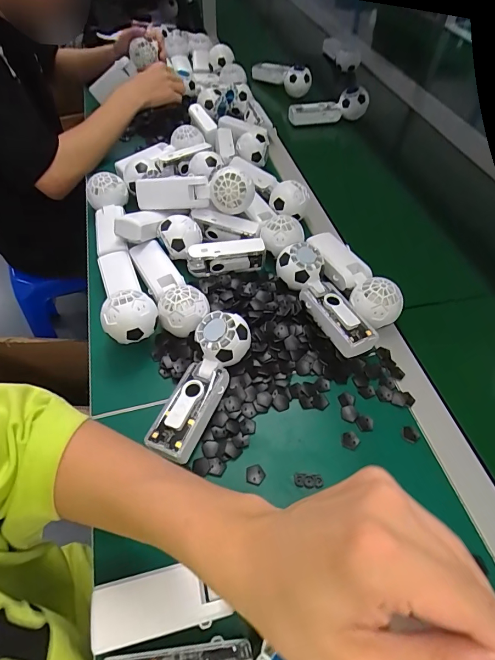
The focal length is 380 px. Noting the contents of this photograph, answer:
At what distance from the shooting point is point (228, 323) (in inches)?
16.78

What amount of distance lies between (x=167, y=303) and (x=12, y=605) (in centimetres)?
30.1

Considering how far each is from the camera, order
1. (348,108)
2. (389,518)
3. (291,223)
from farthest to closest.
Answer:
(348,108) → (291,223) → (389,518)

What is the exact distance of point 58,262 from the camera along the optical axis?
1.12 meters

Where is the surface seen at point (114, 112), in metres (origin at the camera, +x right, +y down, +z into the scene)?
(-0.249, -0.405, 0.709)

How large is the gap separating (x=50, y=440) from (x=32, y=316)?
137.2 cm

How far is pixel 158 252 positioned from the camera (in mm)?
536

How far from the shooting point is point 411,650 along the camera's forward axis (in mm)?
143

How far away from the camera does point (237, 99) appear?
78.3 cm

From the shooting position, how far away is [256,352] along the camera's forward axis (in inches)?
17.93

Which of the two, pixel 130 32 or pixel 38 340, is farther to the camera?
pixel 38 340

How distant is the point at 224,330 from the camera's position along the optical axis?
0.42m

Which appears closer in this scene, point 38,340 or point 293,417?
point 293,417

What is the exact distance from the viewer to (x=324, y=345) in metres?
0.46

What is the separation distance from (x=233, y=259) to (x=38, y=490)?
1.166ft

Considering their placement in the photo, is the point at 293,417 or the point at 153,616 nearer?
the point at 153,616

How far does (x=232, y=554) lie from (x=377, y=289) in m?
0.36

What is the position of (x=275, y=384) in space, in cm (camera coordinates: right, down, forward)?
(3.2, 6.3, 44.4)

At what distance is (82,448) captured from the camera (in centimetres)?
27.6

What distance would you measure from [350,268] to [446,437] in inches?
9.15

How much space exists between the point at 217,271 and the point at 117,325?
0.563 feet

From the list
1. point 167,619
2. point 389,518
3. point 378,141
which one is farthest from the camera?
point 378,141

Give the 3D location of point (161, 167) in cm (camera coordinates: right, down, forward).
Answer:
(-14.2, -27.0, 62.9)
